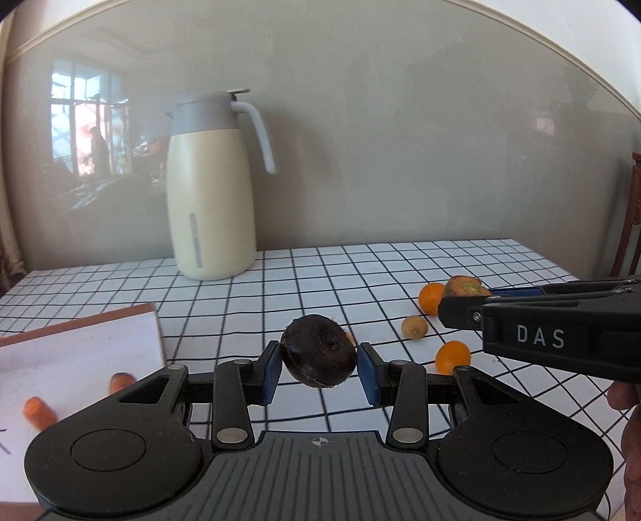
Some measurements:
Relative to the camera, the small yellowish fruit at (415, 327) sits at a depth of 296 millimeters.
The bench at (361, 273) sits 451 millimeters from the camera.
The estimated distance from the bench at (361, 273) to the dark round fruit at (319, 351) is 320 millimeters.
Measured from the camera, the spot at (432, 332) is 317 millimeters away.
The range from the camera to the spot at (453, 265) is 480 millimeters.
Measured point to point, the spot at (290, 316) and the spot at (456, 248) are 376 millimeters apart.
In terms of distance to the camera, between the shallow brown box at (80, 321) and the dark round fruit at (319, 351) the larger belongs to the shallow brown box.
